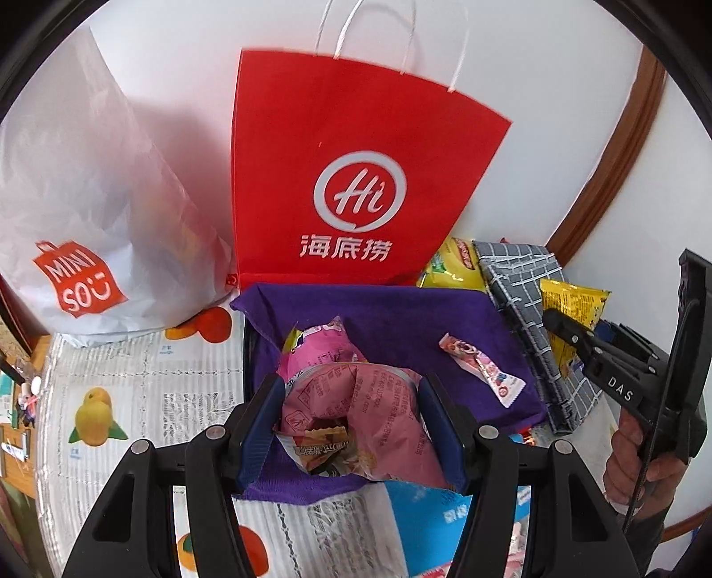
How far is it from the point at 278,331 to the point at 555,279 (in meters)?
0.510

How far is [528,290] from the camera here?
420mm

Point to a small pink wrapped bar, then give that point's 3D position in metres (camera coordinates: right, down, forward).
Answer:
[479,369], at (0.157, 0.075, 0.306)

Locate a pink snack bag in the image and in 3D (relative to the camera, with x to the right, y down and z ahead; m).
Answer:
(356, 427), at (0.002, 0.044, 0.095)

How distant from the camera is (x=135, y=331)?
233mm

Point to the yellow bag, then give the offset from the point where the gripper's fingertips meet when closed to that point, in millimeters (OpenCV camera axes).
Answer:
(574, 307), offset (181, -36, 36)

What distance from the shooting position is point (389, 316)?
34.2cm

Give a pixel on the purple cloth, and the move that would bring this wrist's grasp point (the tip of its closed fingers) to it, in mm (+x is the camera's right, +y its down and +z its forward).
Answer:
(401, 325), offset (63, -15, 208)

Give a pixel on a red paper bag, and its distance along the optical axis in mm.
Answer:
(356, 178), 216 mm

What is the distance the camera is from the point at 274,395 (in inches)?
3.75

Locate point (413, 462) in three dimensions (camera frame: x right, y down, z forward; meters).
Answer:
(0.021, 0.052, 0.081)

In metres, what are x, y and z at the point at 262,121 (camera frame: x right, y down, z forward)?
(-0.064, -0.135, 0.155)

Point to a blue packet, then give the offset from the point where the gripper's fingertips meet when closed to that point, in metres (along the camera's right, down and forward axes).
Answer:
(436, 520), offset (0.064, 0.123, 0.020)

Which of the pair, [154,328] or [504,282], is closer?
[154,328]

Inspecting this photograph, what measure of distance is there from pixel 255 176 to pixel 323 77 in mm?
96

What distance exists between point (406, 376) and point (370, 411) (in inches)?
0.91

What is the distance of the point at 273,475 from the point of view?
0.174 meters

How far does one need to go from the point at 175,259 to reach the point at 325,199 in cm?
14.8

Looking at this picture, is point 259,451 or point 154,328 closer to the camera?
point 259,451

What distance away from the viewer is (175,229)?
20.1 centimetres

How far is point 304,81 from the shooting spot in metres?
0.136

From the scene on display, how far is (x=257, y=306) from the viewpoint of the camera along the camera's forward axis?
273 millimetres

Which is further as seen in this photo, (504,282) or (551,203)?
(551,203)
